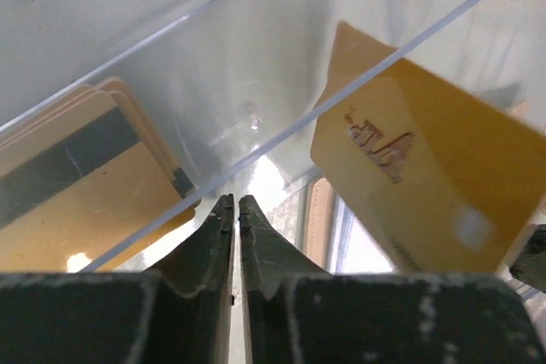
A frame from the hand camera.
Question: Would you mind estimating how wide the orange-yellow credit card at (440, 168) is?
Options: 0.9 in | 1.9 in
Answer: 1.9 in

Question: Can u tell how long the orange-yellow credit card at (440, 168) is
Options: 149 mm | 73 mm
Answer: 73 mm

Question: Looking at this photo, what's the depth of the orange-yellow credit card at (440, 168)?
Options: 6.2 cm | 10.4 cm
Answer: 10.4 cm

